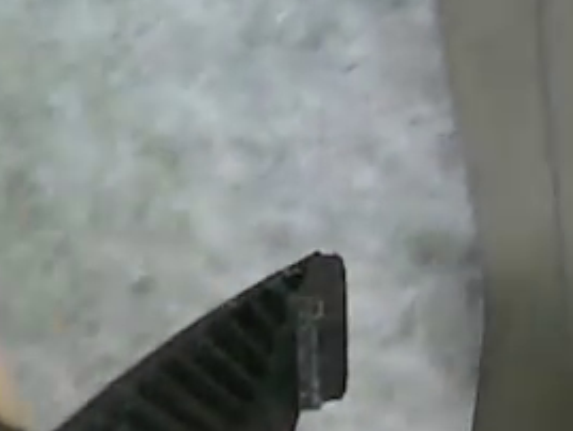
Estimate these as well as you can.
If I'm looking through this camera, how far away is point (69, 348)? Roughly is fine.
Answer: Around 17 centimeters.
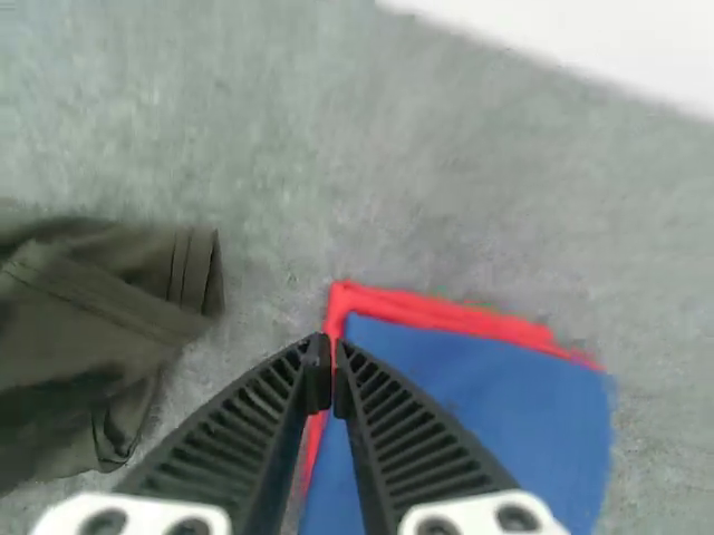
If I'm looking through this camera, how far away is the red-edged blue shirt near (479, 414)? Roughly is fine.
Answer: Around 28 centimeters.
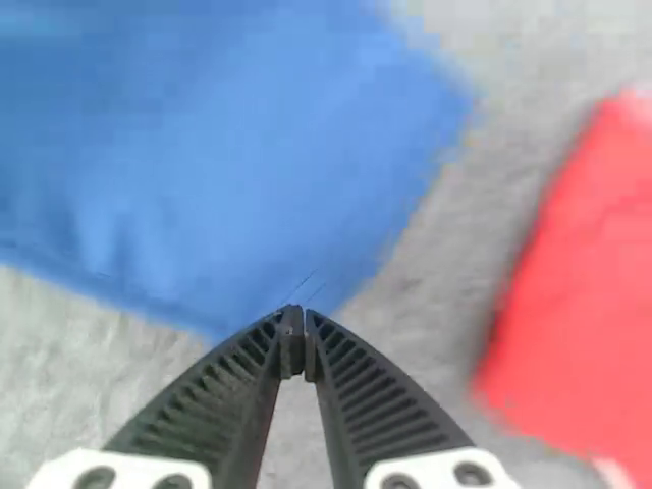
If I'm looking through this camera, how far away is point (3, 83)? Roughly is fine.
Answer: Around 16 centimeters.
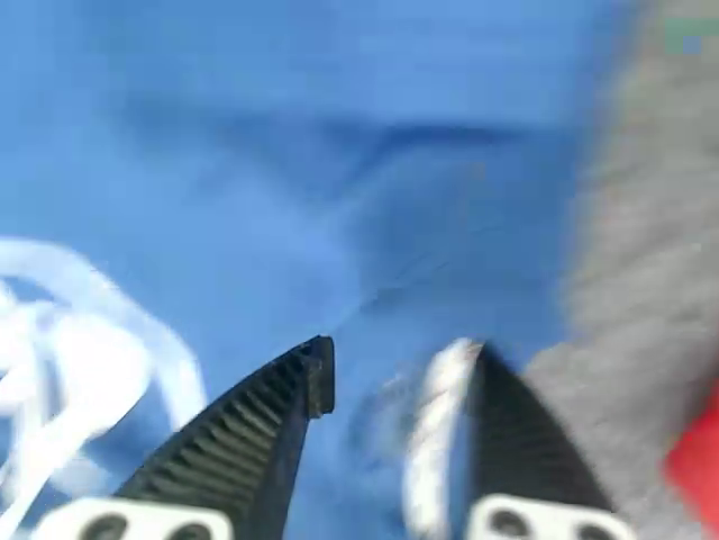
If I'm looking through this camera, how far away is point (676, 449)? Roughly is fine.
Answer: Around 15 centimeters.
